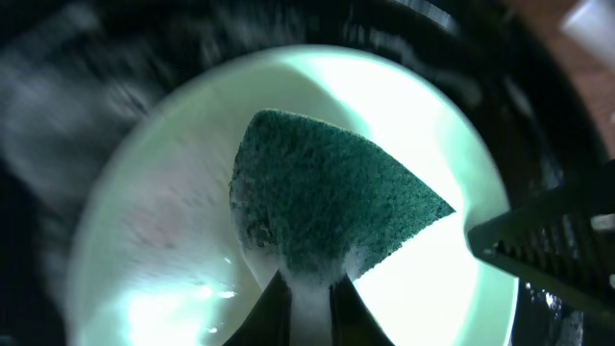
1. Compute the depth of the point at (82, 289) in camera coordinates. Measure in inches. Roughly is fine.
5
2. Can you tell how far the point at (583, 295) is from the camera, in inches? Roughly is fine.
5
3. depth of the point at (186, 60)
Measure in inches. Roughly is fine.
5
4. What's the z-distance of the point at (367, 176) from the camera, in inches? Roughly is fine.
4
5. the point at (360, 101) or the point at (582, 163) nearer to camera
point at (360, 101)
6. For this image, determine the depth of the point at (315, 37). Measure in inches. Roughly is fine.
6
